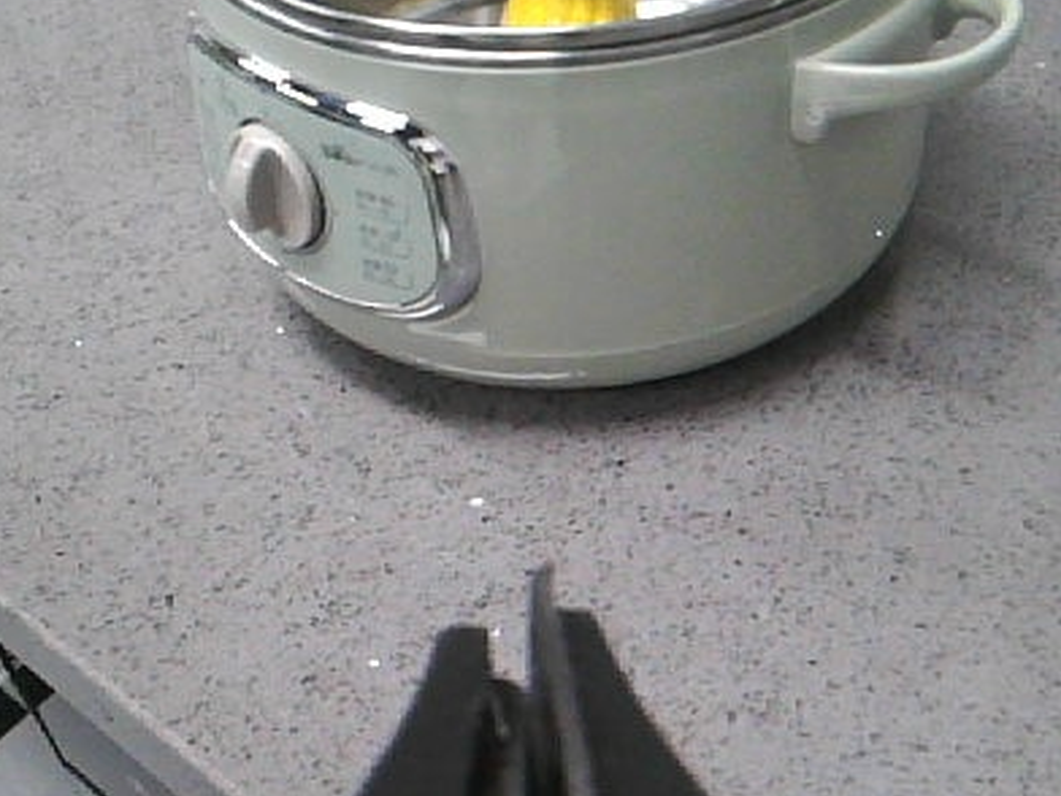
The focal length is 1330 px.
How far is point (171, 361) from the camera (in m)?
0.468
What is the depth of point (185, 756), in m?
0.354
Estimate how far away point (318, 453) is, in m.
0.431
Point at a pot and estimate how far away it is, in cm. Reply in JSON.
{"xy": [567, 77], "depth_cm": 33.8}
